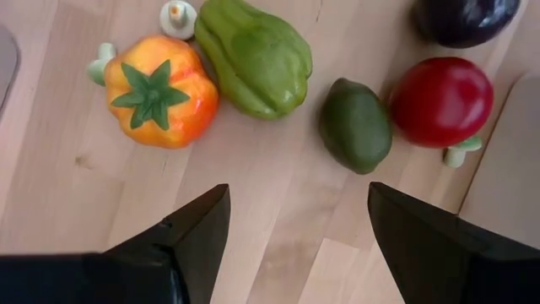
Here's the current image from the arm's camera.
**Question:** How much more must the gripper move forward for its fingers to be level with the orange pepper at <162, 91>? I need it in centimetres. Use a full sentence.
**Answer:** In the pointing direction, the distance still to close between the jaws and the orange pepper at <162, 91> is 8.6 centimetres.

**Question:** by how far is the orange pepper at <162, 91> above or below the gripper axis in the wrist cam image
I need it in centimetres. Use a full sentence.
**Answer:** Measured in the wrist cam image, the orange pepper at <162, 91>'s vertical distance from the end effector's aim line is 3.0 centimetres up.

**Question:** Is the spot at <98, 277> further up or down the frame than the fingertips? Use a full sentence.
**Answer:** In the frame, the spot at <98, 277> appears further down.

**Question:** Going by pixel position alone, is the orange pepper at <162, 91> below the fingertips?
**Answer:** No.

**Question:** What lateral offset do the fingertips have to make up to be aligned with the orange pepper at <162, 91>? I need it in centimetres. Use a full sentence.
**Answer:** Taken left-right from the claw, the orange pepper at <162, 91> is located 8.1 centimetres left.

